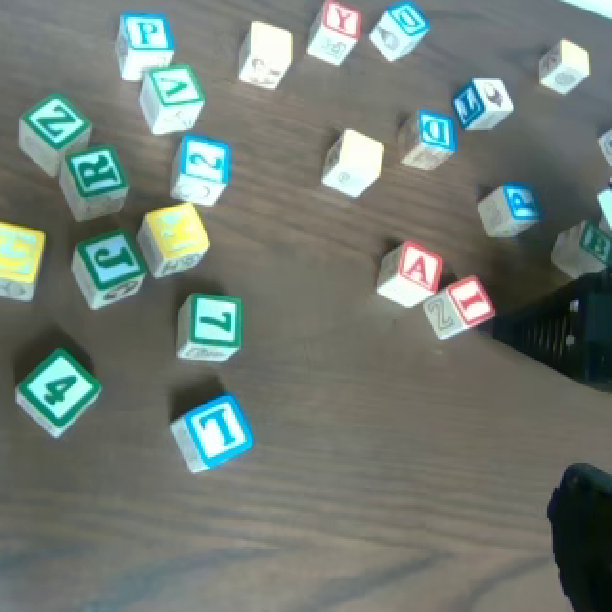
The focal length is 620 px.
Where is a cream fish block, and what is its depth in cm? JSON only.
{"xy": [354, 155], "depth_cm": 42.3}
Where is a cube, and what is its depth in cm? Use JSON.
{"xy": [10, 243], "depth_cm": 32.2}
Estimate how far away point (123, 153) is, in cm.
39.8
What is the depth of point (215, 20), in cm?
46.6
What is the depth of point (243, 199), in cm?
41.7
